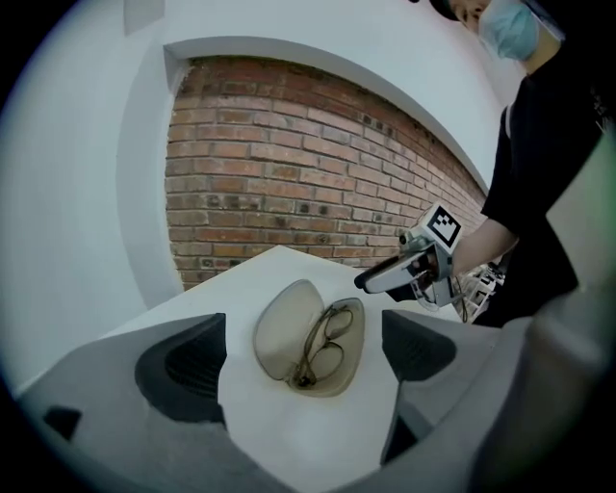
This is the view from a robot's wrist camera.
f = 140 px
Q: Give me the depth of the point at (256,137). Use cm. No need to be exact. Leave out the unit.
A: 40
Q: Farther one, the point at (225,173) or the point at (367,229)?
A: point at (367,229)
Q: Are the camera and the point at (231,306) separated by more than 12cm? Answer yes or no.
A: Yes
